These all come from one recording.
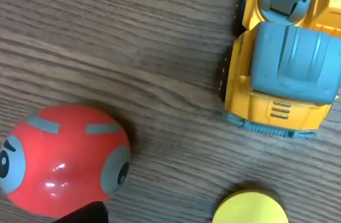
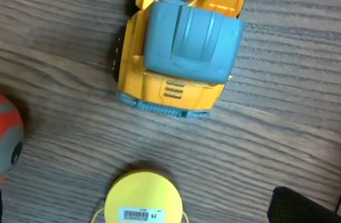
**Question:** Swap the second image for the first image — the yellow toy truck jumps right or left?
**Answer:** right

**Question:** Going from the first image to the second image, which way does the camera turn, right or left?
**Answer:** right

